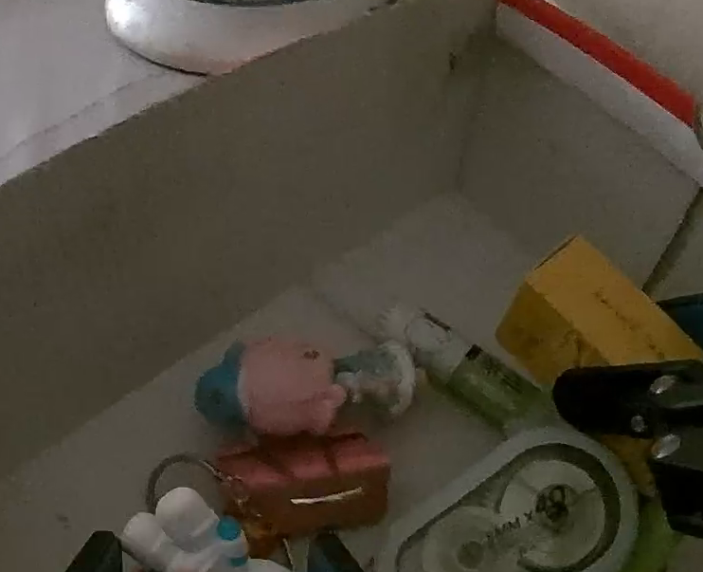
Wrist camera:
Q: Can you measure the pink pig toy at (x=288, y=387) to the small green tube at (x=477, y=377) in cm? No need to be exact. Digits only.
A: 7
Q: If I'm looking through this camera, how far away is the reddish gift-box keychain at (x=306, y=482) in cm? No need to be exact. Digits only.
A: 20
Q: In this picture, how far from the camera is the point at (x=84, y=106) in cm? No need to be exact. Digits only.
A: 33
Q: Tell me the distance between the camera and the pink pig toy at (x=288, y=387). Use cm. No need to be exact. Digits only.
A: 22
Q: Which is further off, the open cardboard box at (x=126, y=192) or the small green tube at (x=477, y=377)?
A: small green tube
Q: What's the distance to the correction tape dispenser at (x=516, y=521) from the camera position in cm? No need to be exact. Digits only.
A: 19
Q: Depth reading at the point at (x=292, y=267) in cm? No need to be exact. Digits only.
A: 26
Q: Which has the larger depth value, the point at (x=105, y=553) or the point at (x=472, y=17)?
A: point at (x=472, y=17)
